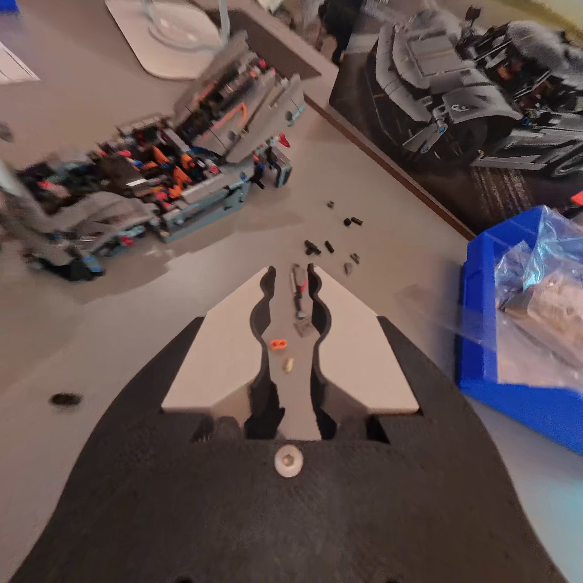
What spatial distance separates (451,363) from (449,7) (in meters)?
0.414

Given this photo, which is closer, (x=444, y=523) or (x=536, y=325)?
(x=444, y=523)

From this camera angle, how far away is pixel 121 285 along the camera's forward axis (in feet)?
0.727

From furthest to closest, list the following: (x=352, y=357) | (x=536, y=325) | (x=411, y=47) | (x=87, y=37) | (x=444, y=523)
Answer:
1. (x=87, y=37)
2. (x=411, y=47)
3. (x=536, y=325)
4. (x=352, y=357)
5. (x=444, y=523)

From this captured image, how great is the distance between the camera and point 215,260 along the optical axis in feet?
0.843

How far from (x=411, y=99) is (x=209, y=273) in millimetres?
386

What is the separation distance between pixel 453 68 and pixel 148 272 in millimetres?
440

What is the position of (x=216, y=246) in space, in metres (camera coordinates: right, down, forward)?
(-0.082, -0.049, 0.264)

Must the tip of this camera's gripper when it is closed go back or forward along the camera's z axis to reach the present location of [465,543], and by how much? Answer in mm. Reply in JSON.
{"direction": "back", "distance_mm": 113}

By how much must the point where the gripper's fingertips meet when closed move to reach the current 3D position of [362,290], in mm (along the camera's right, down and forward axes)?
(83, 14, 136)

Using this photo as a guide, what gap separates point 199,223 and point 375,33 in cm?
37.9

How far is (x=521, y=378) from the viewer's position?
0.225m

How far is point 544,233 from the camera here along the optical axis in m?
0.265

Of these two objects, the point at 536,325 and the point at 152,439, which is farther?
the point at 536,325

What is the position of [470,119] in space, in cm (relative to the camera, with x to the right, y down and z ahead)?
(23.7, -22.8, 32.4)

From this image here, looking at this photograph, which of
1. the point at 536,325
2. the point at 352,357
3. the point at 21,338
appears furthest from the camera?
the point at 536,325

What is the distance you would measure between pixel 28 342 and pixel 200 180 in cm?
19.9

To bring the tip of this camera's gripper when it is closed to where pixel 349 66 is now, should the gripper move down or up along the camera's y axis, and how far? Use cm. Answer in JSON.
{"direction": "up", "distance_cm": 34.9}

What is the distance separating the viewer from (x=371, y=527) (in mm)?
41

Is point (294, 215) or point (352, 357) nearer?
point (352, 357)

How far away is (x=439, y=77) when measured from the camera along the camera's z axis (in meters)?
0.325

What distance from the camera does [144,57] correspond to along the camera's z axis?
37.0 centimetres

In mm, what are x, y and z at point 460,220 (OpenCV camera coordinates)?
(274, -115, 396)

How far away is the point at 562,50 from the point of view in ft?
0.812

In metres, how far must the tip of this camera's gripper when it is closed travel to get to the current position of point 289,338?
0.107

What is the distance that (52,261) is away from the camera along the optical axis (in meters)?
0.188

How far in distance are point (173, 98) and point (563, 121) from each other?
1.594ft
